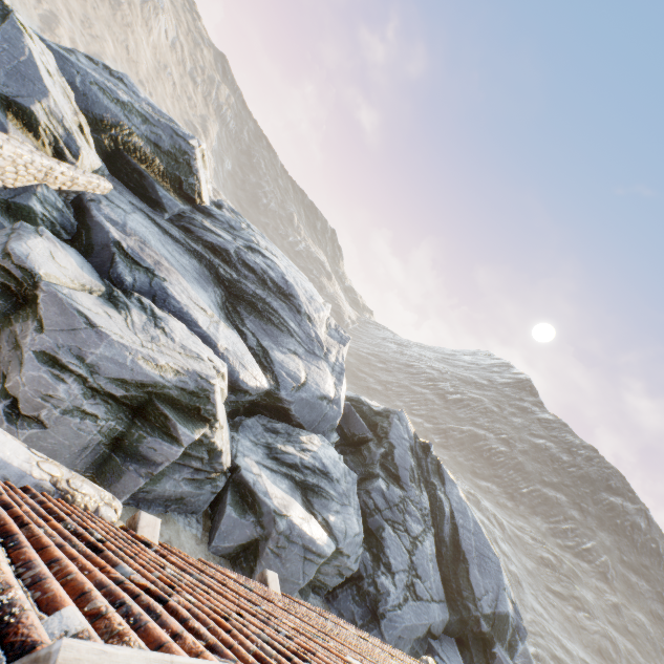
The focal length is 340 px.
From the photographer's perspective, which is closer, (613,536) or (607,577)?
(607,577)

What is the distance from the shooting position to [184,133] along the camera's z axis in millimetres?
17116

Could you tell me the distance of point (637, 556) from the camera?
230 ft

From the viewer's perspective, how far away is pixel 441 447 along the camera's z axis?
3058 inches

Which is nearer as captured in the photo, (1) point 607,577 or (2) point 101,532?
(2) point 101,532

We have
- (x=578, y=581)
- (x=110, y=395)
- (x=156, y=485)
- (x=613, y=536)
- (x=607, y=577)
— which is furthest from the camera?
(x=613, y=536)

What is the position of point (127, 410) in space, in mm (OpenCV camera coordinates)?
(-4616, 1774, 7544)

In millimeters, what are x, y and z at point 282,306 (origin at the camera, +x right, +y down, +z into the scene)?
(-2674, -1356, 18093)

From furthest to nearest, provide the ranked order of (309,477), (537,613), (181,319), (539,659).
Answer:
(537,613)
(539,659)
(309,477)
(181,319)

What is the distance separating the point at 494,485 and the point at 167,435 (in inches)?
3244

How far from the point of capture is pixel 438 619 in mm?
14465

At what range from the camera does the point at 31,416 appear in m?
6.09

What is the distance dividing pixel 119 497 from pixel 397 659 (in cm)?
638

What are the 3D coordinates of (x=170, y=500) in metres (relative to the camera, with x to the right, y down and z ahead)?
(-4.57, 4.77, 9.47)

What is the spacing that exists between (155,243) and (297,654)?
14289 millimetres

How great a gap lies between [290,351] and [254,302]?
3113 millimetres

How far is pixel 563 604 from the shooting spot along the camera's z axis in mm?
48331

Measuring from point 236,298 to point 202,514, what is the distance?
960 cm

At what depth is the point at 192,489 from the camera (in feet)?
32.0

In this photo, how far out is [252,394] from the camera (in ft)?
42.4

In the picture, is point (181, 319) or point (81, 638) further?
point (181, 319)

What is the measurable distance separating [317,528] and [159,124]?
19.2 meters

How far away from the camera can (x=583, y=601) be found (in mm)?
51174
